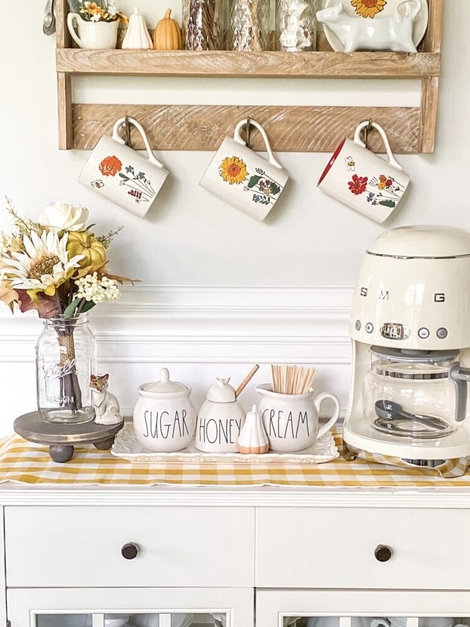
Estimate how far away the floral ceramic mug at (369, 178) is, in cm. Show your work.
Edges: (383, 128), (339, 202)
Actual size ≈ 15.1 cm
Size in the image = √((383 − 339)² + (202 − 128)²) = 86 px
Focal length ≈ 1010 px
Depth = focal length × actual size / size in the image = 1010 × 15.1 / 86 = 177.3 cm
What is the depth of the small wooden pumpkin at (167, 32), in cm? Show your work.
Edges: (167, 8), (167, 50)
Actual size ≈ 7.2 cm
Size in the image = 50 − 8 = 42 px
Depth = focal length × actual size / size in the image = 1010 × 7.2 / 42 = 173.1 cm
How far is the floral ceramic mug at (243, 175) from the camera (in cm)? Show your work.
Edges: (259, 123), (216, 196)
Actual size ≈ 14.8 cm
Size in the image = √((259 − 216)² + (196 − 123)²) = 85 px
Depth = focal length × actual size / size in the image = 1010 × 14.8 / 85 = 175.9 cm
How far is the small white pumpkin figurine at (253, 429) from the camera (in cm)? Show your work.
Edges: (254, 404), (254, 454)
Actual size ≈ 8.3 cm
Size in the image = 454 − 404 = 50 px
Depth = focal length × actual size / size in the image = 1010 × 8.3 / 50 = 167.7 cm
